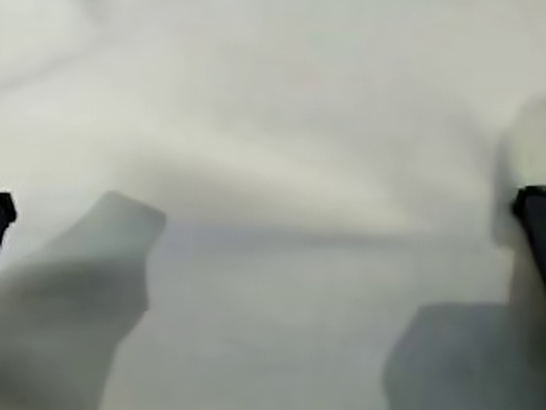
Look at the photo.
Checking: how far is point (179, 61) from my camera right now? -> 124 millimeters.
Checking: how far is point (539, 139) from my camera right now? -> 90 millimeters.
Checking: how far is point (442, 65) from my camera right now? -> 101 millimeters.
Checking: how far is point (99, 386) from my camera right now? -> 92 millimeters.
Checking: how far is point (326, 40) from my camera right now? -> 112 millimeters.
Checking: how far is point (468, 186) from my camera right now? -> 92 millimeters.
